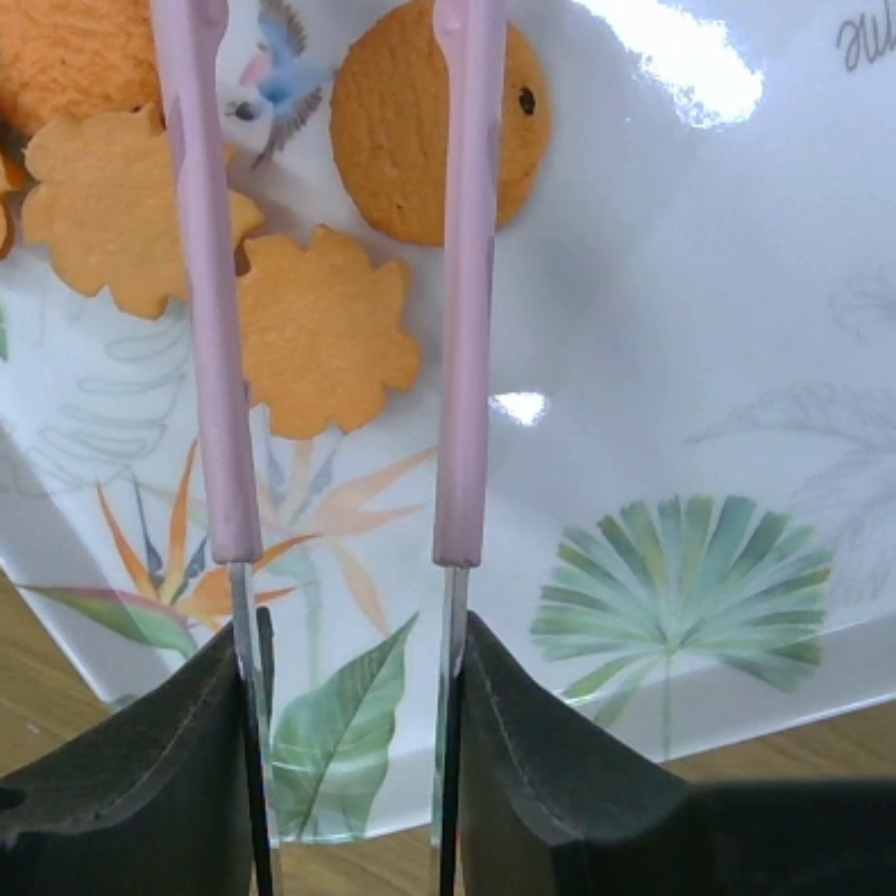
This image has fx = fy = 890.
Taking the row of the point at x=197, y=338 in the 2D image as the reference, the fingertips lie below it.
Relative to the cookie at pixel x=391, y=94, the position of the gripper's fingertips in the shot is lower.
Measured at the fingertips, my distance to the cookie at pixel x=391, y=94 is 96 mm.
